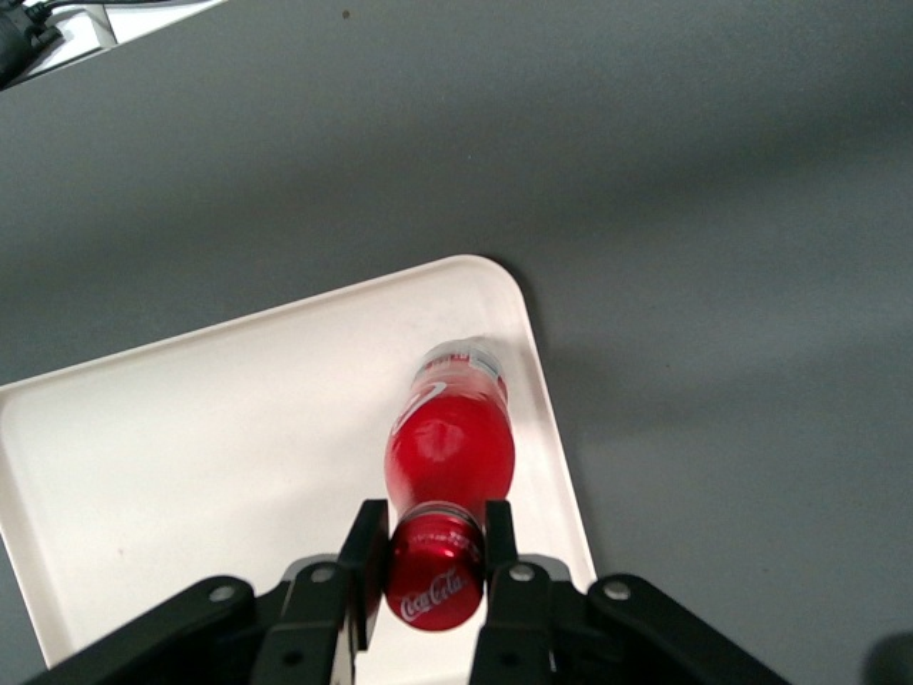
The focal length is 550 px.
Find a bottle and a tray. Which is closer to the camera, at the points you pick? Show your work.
Bottle: pixel (448, 463), depth ≈ 17.3 cm
Tray: pixel (166, 464), depth ≈ 34.9 cm
Depths: 17.3 < 34.9
Closer: bottle
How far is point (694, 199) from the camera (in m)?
0.31
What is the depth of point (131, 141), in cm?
33.1
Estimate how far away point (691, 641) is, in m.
0.09
